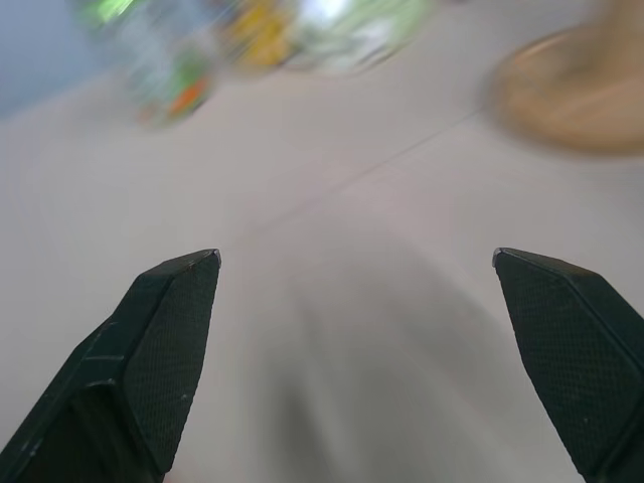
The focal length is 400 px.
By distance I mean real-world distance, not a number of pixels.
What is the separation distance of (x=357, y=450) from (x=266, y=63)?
0.36 metres

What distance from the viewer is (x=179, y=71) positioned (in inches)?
13.04

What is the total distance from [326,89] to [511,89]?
0.529ft

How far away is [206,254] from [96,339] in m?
0.04

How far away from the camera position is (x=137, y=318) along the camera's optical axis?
6.4 centimetres

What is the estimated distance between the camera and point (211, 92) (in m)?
0.42

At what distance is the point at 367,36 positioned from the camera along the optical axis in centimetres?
36.2

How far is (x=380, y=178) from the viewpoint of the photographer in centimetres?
26.0

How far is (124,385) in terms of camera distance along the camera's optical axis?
57 millimetres

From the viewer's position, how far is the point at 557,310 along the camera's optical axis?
0.07 meters

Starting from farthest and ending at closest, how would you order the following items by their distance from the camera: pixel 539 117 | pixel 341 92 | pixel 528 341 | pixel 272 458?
pixel 341 92 → pixel 539 117 → pixel 272 458 → pixel 528 341

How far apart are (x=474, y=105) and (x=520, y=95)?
0.03 m

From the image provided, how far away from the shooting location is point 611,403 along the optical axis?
0.06 m

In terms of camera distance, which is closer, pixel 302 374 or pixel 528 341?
pixel 528 341

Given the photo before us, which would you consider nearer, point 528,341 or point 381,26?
point 528,341

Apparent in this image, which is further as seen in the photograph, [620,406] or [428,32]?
[428,32]

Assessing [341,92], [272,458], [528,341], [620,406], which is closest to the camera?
[620,406]

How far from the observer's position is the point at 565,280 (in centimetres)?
7.2

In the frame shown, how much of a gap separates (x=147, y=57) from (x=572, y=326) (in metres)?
0.35

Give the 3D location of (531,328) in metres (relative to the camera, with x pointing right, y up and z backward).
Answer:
(0.045, -0.018, -0.085)

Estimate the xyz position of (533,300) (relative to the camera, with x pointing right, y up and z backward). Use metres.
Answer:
(0.045, -0.012, -0.083)

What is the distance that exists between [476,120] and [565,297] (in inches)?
9.02

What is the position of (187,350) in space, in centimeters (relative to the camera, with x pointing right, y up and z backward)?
(-2.7, -2.1, -7.8)
